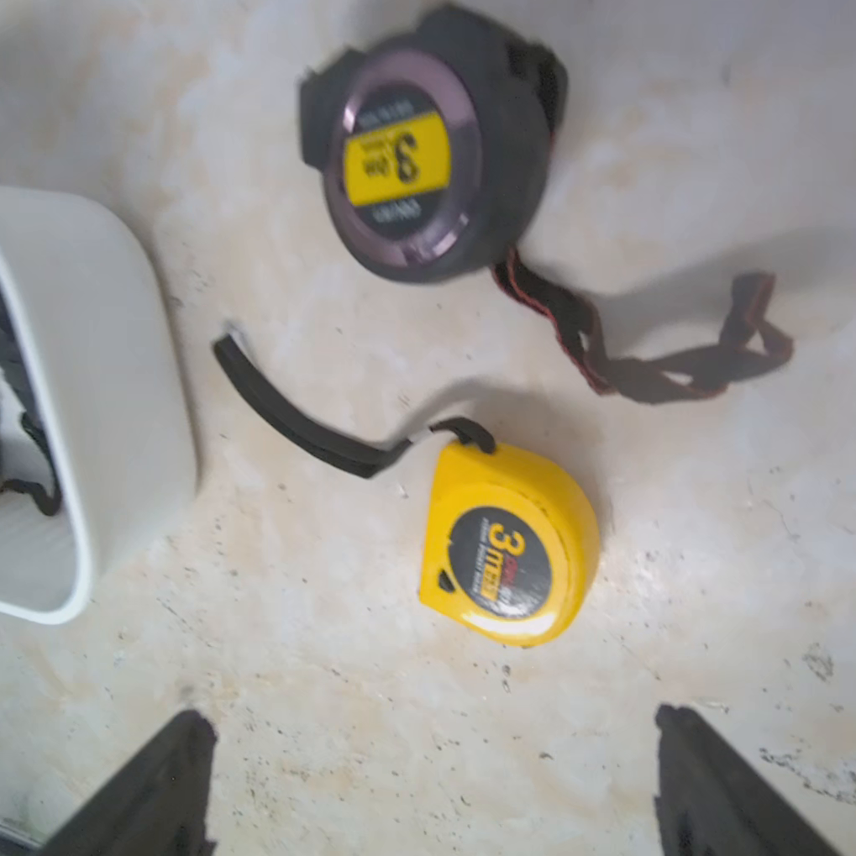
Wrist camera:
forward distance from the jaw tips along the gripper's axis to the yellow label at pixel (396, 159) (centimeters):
8.8
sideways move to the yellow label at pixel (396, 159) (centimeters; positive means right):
-1.2
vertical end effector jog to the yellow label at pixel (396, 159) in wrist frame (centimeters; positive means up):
+7.5
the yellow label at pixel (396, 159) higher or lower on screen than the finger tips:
higher
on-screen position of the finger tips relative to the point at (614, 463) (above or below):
below
